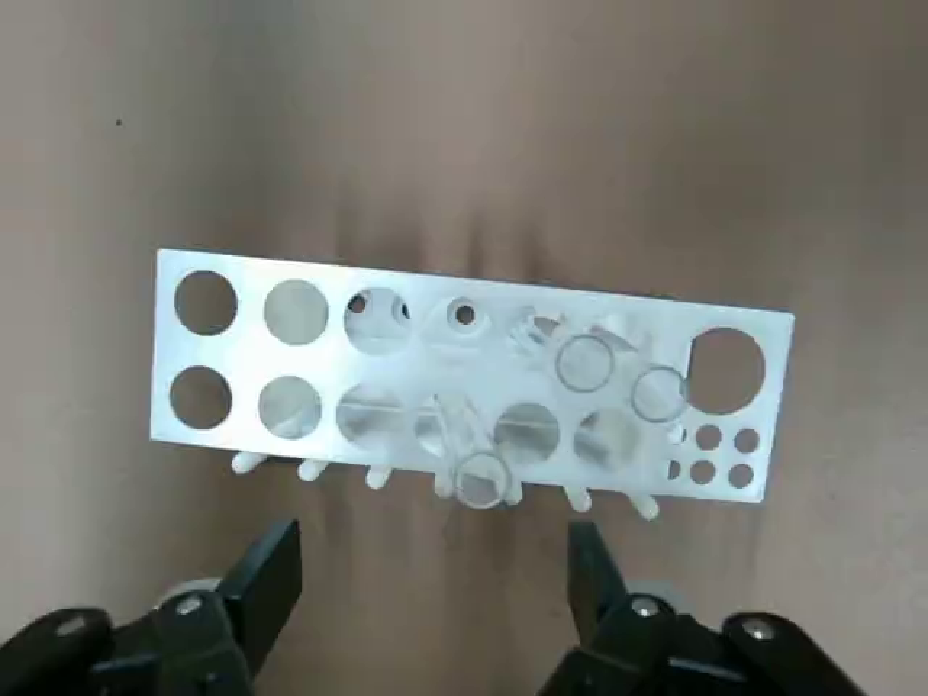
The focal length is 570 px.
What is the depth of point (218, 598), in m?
0.106
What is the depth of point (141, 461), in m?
0.303
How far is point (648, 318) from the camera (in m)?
0.194
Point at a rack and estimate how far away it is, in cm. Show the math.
Pixel: (218, 355)
Edge pixels: (153, 361), (776, 424)
Size in pixels = √((776 − 153)² + (424 − 361)²) = 626 px
Real size ≈ 22.0 cm
Depth = focal length × real size ÷ size in pixels = 570 × 22.0 ÷ 626 = 20.0 cm
